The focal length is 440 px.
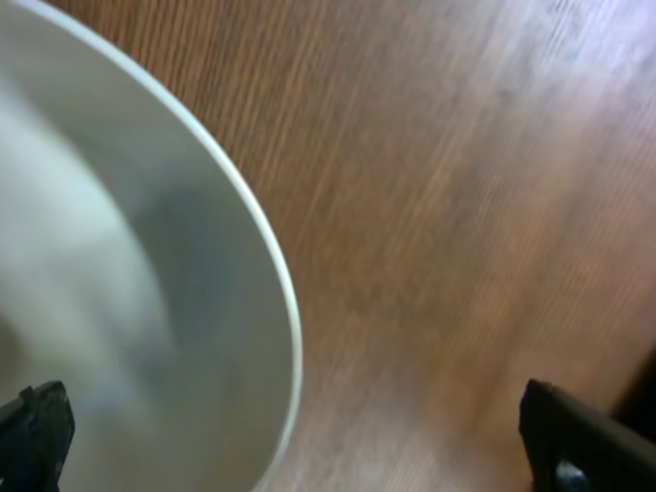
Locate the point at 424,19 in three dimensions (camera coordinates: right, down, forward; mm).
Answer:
(30, -71, 142)

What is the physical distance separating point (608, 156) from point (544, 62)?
0.04 m

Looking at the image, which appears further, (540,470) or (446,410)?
(446,410)

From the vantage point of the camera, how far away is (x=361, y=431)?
0.20 meters

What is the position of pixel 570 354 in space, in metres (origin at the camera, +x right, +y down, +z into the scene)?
(0.105, 0.047, 0.202)

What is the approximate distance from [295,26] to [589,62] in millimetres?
99

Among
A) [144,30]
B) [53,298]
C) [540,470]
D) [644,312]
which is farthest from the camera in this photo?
[644,312]

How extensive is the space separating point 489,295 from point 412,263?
37 millimetres

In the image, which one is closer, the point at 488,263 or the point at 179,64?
the point at 179,64

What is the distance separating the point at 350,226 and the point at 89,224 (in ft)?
0.30

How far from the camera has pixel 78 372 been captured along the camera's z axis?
164 millimetres

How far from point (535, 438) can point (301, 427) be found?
123 mm

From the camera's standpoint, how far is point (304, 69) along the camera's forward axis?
142 mm

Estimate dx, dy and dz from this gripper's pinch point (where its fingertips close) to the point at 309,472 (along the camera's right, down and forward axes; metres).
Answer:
(0.000, 0.071, 0.113)

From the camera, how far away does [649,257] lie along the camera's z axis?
190mm

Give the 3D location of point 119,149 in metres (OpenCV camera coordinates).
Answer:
(-0.067, -0.031, 0.137)

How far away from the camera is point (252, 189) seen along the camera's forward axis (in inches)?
6.04

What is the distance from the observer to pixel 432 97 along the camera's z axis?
152 millimetres

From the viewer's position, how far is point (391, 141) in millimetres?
155

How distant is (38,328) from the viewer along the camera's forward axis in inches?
6.19

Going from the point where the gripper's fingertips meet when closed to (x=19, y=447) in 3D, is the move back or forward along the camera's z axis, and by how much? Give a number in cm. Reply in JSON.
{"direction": "back", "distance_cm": 2.2}

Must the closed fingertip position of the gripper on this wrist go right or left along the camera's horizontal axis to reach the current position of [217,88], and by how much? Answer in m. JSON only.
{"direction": "left", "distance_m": 0.026}

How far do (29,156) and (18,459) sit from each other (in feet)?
0.33

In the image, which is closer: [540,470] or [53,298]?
[540,470]

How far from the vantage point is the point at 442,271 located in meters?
0.18

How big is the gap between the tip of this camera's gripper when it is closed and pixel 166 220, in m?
0.08

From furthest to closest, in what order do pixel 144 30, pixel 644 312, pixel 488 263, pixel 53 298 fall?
pixel 644 312
pixel 488 263
pixel 53 298
pixel 144 30
